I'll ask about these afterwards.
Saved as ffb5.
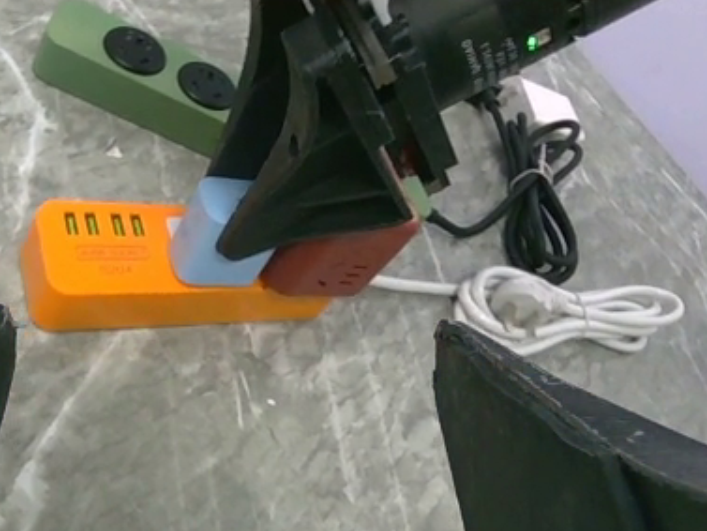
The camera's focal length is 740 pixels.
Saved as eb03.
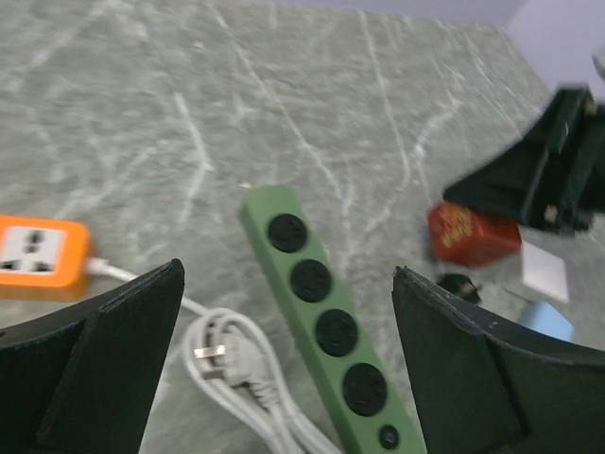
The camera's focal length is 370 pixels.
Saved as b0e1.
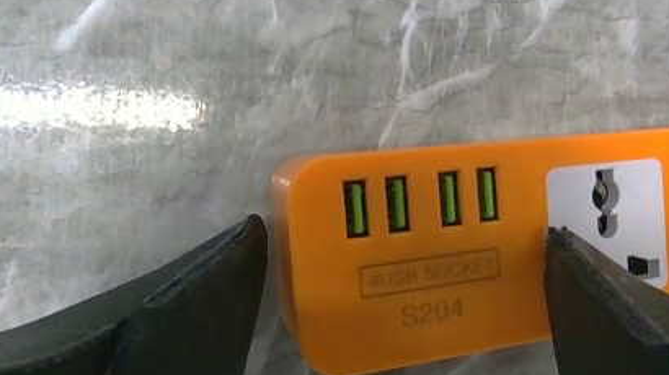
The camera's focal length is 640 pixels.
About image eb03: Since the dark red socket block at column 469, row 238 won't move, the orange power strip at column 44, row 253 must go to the right in the image to meet it.
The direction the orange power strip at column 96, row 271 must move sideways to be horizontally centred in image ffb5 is right.
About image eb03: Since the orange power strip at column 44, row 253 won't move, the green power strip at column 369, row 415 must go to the left in the image to meet it.
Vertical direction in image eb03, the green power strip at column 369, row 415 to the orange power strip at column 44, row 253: up.
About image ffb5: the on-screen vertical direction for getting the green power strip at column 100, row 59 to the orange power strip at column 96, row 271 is down
